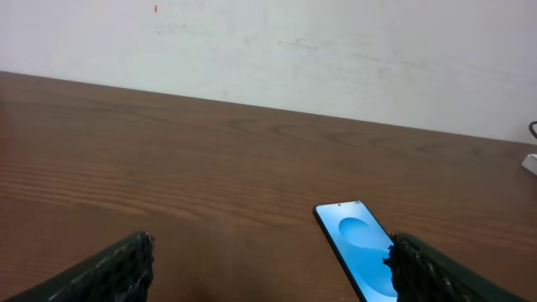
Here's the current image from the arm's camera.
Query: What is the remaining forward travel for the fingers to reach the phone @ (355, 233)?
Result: That'd be 0.174 m.
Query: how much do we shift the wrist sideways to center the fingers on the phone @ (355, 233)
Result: I'd say 0.100 m to the right.
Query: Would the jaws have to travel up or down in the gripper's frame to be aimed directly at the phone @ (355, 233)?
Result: It's down in the gripper's frame.
